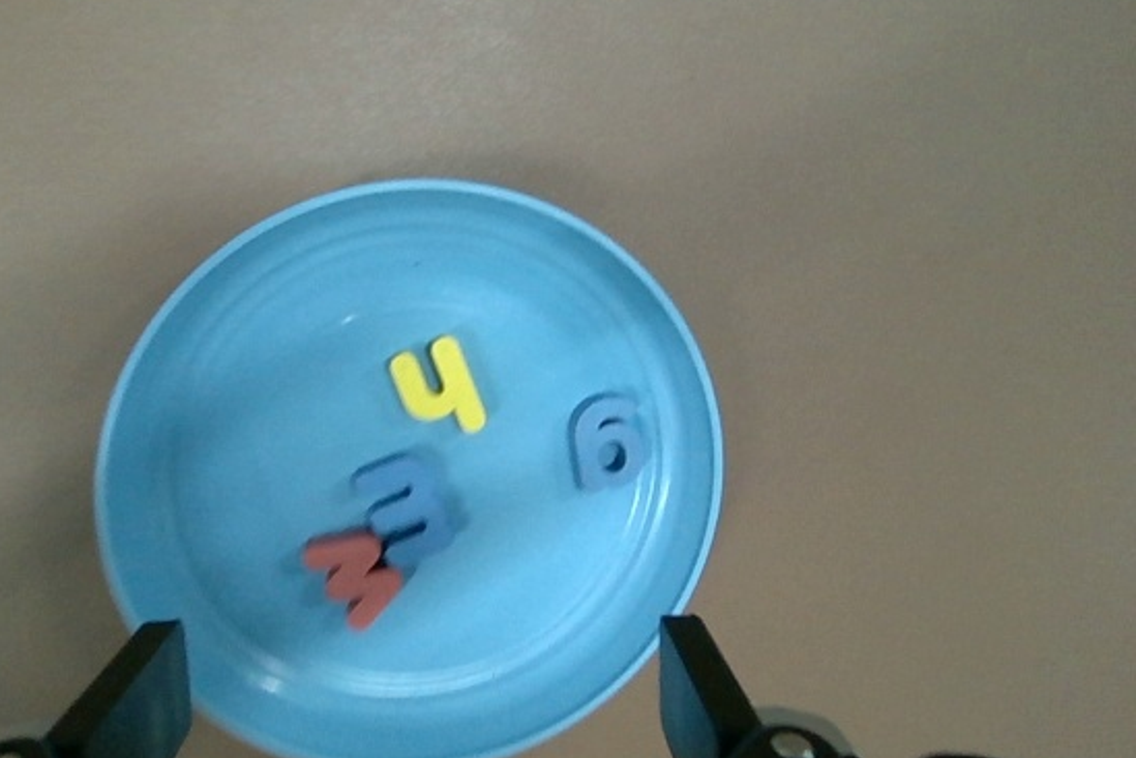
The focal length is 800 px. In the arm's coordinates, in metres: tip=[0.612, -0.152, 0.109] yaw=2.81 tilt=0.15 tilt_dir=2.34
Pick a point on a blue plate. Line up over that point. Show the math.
Blue plate: at (255, 400)
Where the gripper would land: (400, 458)
Offset right in the picture ≈ -0.047 m
Offset up in the picture ≈ 0.021 m
Picture right, in the arm's axes = (cos(yaw), sin(yaw)) = (cos(2.81), sin(2.81)) = (-0.946, 0.326)
Picture up, in the arm's axes = (-sin(yaw), cos(yaw)) = (-0.326, -0.946)
Move = offset right × picture right + offset up × picture up = -0.047 × (-0.946, 0.326) + 0.021 × (-0.326, -0.946) = (0.038, -0.035) m
Goal = tip + move = (0.612, -0.152) + (0.038, -0.035) = (0.650, -0.187) m
Distance to move = √(0.038² + (-0.035)²) = 0.052 m
Lined up already (within 0.02 m)? 0.052 ≥ 0.02, so no
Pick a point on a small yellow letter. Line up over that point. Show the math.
Small yellow letter: at (458, 396)
Where the gripper would land: (400, 458)
Offset right in the picture ≈ 0.019 m
Offset up in the picture ≈ 0.020 m
Picture right, in the arm's axes = (cos(yaw), sin(yaw)) = (cos(2.81), sin(2.81)) = (-0.946, 0.326)
Picture up, in the arm's axes = (-sin(yaw), cos(yaw)) = (-0.326, -0.946)
Move = offset right × picture right + offset up × picture up = 0.019 × (-0.946, 0.326) + 0.020 × (-0.326, -0.946) = (-0.024, -0.013) m
Goal = tip + move = (0.612, -0.152) + (-0.024, -0.013) = (0.588, -0.165) m
Distance to move = √((-0.024)² + (-0.013)²) = 0.027 m
Lined up already (within 0.02 m)? 0.027 ≥ 0.02, so no
